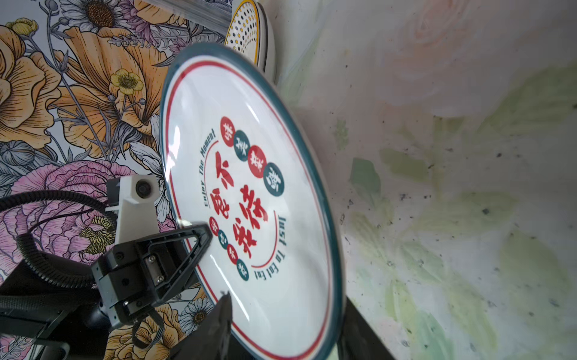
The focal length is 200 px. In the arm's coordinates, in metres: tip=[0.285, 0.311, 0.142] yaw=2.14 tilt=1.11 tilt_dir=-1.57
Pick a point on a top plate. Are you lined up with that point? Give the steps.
Top plate: pixel (243, 178)
Going straight down, the gripper lands at: (421, 260)
Gap right in the picture ≈ -0.037 m
Gap up in the picture ≈ 0.059 m
Picture right, in the arm's axes = (cos(yaw), sin(yaw)) = (cos(2.14), sin(2.14)) = (-0.539, 0.842)
Picture up, in the arm's axes = (-sin(yaw), cos(yaw)) = (-0.842, -0.539)
Move = gap right * picture right + gap up * picture up = -0.037 * (-0.539, 0.842) + 0.059 * (-0.842, -0.539) = (-0.030, -0.063) m
New position = tip + move = (0.285, 0.311) + (-0.030, -0.063) = (0.255, 0.248) m
Length of the move = sqrt((-0.030)^2 + (-0.063)^2) = 0.070 m
Lined up (within 0.02 m)? 0.070 >= 0.02, so no
